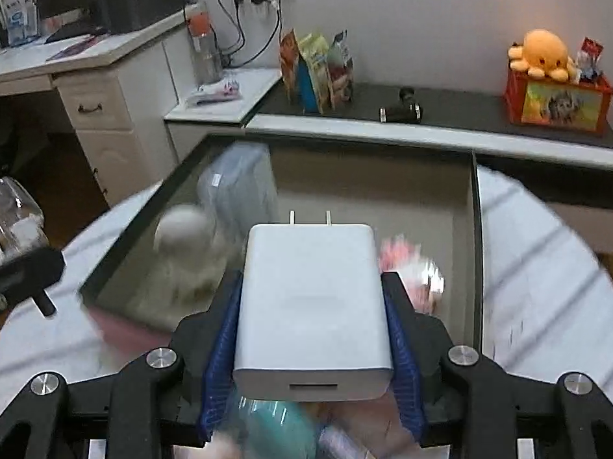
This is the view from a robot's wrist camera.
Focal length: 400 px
Horizontally speaking, is the white charger between the orange plush octopus and the right edge of the image?
no
When grasped by the same hand, would the white charger stick out further from the fingers than the orange plush octopus?
no
Which direction, left or right, in the image should the orange plush octopus be carried to place it onto the white charger?
left
Which item needs a wide doorway for the arm to carry it through, the orange plush octopus or the white charger?
the orange plush octopus
If a waterline drawn on the image rose steadily from its bottom edge, which of the white charger or the orange plush octopus would it reach first?
the white charger
Is it true that the white charger is closer to the camera than the orange plush octopus?
yes
